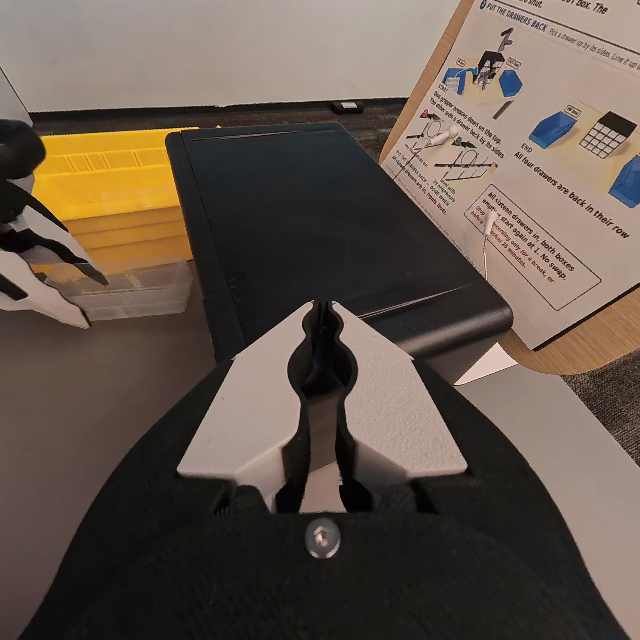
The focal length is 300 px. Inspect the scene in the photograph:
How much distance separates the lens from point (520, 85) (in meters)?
0.254

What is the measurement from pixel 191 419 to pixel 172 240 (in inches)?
16.41

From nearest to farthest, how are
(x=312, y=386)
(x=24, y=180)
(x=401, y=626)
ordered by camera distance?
(x=401, y=626), (x=312, y=386), (x=24, y=180)

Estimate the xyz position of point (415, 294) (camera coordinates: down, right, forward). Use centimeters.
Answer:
(-1.4, 5.5, 17.0)

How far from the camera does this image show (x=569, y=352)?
0.225m

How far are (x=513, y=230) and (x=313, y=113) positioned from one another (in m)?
2.979

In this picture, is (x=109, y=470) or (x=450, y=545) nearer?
(x=450, y=545)

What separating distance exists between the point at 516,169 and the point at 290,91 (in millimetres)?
2978

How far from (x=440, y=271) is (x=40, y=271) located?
1.552 feet

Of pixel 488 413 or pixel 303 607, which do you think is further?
pixel 488 413

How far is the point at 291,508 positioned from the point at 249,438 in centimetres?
25.7

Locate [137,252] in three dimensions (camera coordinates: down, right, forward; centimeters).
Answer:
(-9.4, -25.3, 42.9)

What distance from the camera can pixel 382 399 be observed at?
81 millimetres

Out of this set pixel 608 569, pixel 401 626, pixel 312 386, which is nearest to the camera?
pixel 401 626

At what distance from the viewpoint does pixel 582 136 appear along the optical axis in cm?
21.7

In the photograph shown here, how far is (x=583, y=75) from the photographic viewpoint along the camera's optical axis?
21.7cm

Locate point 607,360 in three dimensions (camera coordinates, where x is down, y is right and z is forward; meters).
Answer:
(0.029, 0.206, 0.208)

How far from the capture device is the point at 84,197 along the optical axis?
52.5cm

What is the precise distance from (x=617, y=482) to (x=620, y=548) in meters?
0.069

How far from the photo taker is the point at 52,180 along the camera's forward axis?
494 mm

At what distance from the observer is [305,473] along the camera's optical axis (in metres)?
0.280

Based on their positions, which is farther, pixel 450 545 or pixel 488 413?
pixel 488 413

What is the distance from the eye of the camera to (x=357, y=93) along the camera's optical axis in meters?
2.797
